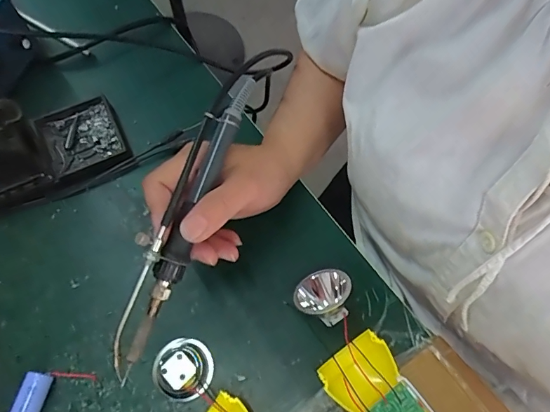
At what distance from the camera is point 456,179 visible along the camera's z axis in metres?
0.245

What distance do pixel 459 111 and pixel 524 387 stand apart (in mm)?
262

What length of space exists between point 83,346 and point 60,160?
6.44 inches

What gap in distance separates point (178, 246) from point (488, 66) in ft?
0.667

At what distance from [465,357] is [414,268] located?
12.8cm

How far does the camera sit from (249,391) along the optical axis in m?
0.301

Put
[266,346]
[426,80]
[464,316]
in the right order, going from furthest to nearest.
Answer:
[266,346]
[464,316]
[426,80]

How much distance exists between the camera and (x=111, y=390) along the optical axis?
0.299m

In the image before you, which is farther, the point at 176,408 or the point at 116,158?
the point at 116,158

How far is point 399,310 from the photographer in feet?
1.058

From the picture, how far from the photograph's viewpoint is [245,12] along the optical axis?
4.460 ft

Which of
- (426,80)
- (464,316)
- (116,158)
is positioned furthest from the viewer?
(116,158)

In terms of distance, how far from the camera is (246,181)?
0.275m

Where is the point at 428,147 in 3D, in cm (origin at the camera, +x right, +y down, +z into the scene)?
(9.3, -3.5, 24.9)

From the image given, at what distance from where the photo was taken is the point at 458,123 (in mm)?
232

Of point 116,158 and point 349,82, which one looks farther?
point 116,158

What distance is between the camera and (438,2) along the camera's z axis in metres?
0.213

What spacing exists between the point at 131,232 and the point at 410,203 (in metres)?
0.228

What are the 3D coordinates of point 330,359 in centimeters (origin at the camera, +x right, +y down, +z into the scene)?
(4.0, 11.3, 30.2)

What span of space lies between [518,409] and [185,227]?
34.6 cm

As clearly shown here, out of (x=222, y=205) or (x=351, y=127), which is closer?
(x=222, y=205)

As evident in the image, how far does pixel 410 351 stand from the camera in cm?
30.7

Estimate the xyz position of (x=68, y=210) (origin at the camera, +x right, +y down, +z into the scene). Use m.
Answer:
(-0.179, 0.004, 0.356)
